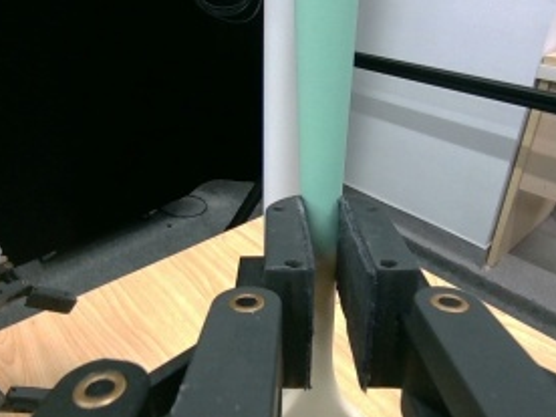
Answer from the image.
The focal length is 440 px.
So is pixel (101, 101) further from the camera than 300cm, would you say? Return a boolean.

False

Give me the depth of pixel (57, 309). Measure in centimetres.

Around 40.8cm.

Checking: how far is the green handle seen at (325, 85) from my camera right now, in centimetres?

Around 8.7cm.

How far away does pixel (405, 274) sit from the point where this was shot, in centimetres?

Around 7.4cm.

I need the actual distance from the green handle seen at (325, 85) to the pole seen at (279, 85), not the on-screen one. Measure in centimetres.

Around 6.9cm.

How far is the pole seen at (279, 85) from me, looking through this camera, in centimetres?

Around 15.3cm.

